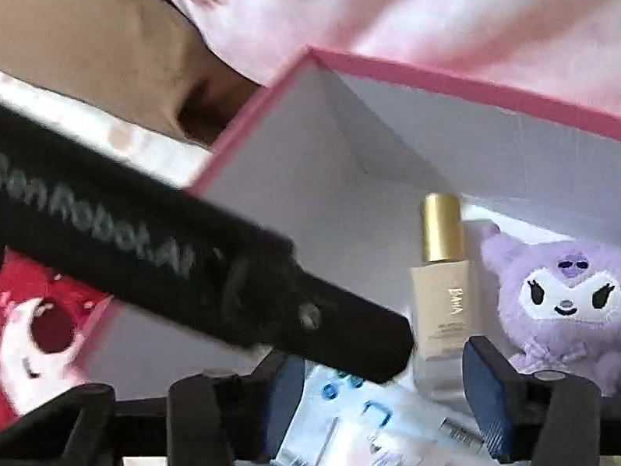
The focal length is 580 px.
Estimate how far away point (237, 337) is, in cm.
9.7
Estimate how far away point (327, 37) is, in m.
0.331
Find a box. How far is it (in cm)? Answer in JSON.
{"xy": [333, 157], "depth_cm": 35.5}
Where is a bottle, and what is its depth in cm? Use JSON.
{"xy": [442, 280], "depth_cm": 29.2}
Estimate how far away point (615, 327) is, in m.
0.253
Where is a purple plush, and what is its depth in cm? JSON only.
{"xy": [572, 301], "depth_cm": 26.4}
